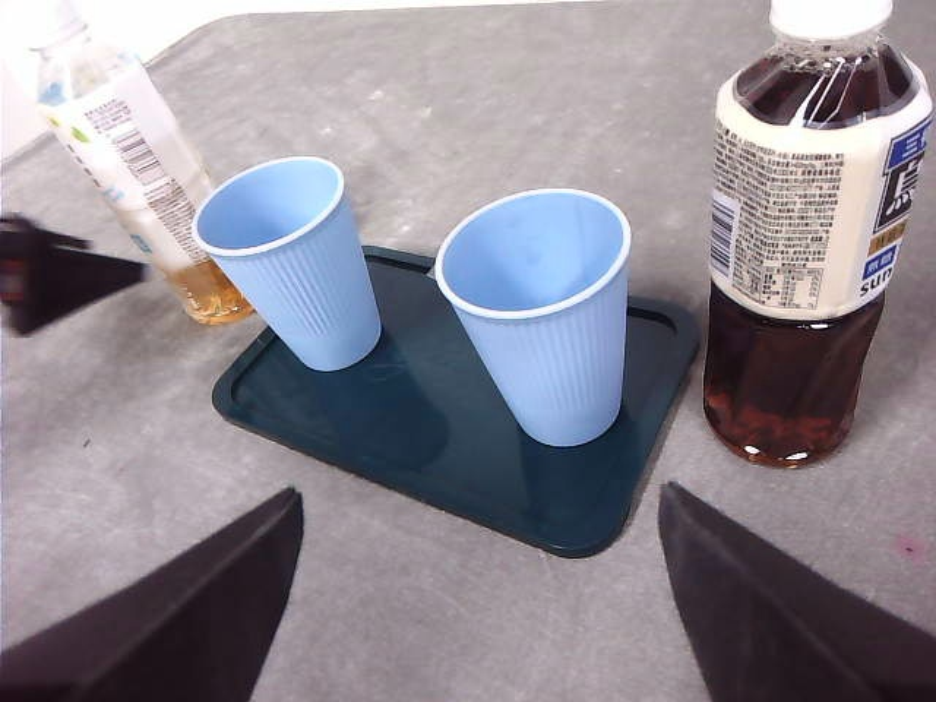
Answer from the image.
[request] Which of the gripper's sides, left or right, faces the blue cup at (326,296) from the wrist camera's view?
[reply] left
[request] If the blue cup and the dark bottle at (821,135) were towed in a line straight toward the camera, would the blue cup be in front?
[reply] no
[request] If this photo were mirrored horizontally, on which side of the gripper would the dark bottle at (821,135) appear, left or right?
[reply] left
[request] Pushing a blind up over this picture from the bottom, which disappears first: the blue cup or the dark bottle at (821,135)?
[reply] the blue cup
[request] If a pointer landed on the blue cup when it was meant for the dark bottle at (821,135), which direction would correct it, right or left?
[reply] right
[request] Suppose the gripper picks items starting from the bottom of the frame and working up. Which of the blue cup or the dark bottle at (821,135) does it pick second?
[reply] the dark bottle
